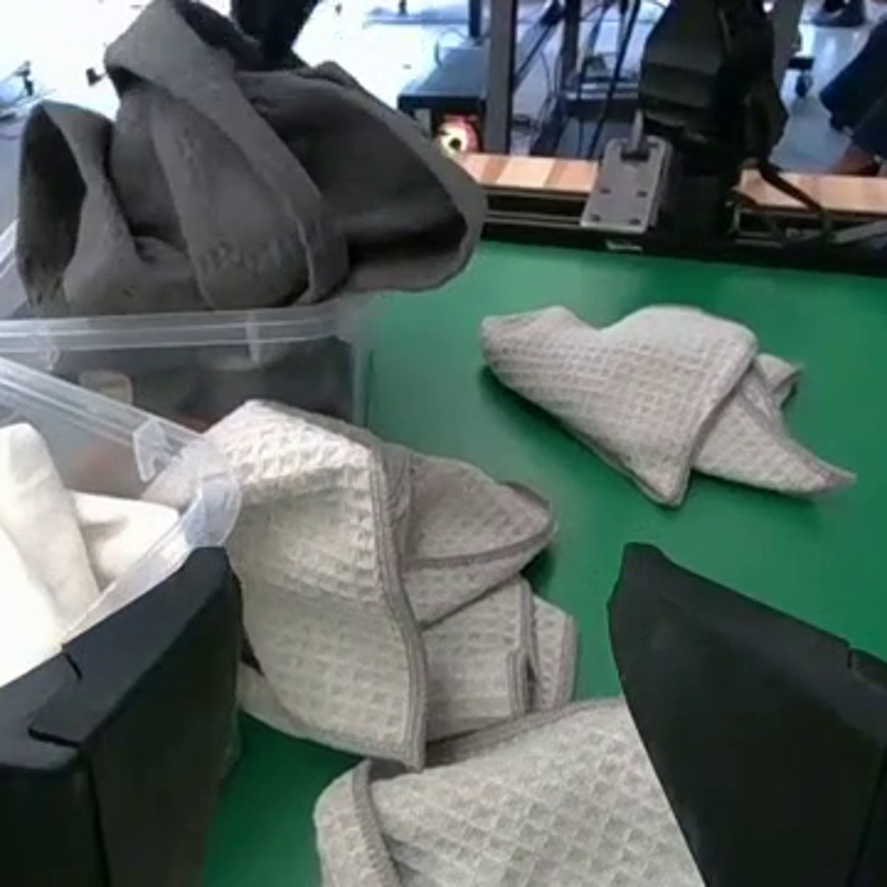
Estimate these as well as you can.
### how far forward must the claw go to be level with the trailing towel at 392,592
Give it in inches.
5.2 inches

